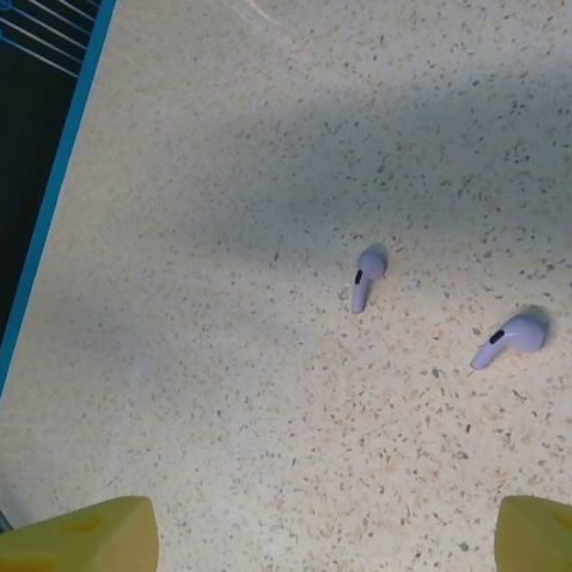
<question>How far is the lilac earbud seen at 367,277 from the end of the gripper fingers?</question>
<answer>19.4 centimetres</answer>
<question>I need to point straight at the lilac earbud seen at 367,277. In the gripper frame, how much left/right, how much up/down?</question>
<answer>right: 2.3 centimetres / down: 3.2 centimetres</answer>
